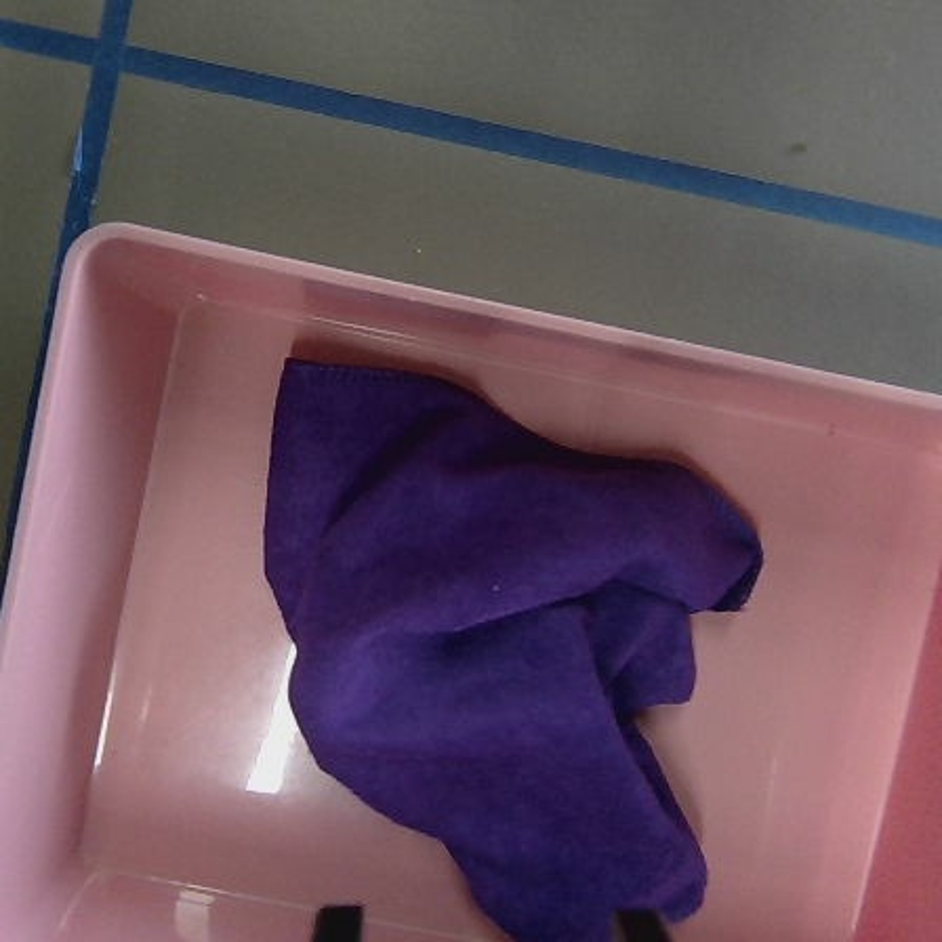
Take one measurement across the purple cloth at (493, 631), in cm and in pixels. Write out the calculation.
Physical size: about 15.9 cm
Endpoints: (454, 857), (528, 429)
Size in the image = sqrt((528 - 454)^2 + (857 - 429)^2) = 434 px
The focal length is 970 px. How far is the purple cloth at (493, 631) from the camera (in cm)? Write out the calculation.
Depth = focal length * physical size / size in the image = 970 * 15.9 / 434 = 35.5 cm
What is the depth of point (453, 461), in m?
0.348
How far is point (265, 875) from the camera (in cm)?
37.5
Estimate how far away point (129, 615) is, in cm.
37.0
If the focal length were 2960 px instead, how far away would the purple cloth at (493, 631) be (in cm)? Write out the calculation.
Depth = focal length * physical size / size in the image = 2960 * 15.9 / 434 = 108.4 cm
